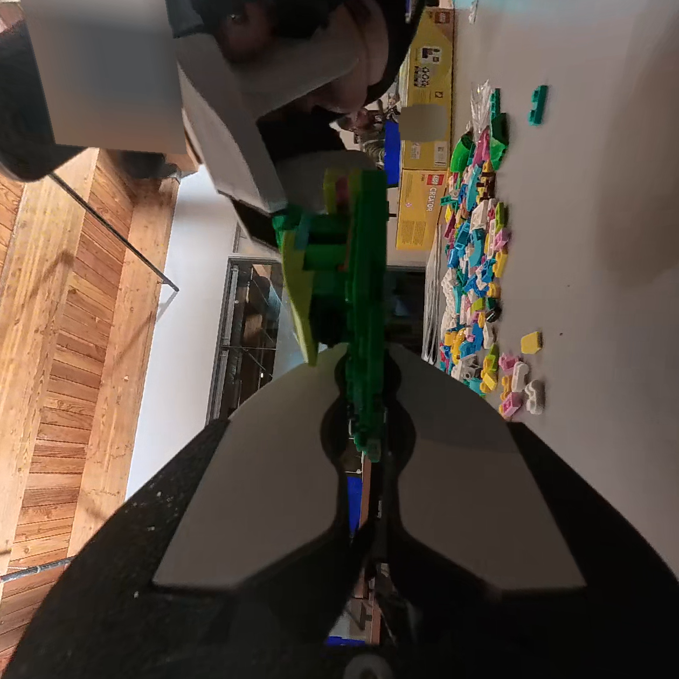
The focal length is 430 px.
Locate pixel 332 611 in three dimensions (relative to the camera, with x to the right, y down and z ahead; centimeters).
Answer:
(-0.2, 9.0, 13.4)

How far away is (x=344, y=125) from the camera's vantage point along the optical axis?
231.1 cm

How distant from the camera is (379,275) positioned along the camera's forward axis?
0.10m

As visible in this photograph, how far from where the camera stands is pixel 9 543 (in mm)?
2741

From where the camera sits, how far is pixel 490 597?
2.27 inches

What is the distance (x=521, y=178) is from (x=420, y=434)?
0.658 ft

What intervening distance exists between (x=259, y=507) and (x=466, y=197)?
33.0cm

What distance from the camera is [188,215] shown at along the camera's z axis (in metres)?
4.81

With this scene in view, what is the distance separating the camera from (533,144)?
0.735 feet

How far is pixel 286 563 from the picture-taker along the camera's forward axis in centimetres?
6.3

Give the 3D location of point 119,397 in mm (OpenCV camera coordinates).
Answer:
(-2032, 574, 4173)

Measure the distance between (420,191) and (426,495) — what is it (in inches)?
22.59

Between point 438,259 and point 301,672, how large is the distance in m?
0.58

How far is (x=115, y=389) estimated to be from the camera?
4.20m

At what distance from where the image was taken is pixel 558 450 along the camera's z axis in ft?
0.51

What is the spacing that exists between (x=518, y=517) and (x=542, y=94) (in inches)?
8.37

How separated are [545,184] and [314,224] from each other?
0.14 m

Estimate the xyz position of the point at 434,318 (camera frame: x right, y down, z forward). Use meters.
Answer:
(0.130, -0.025, 0.576)
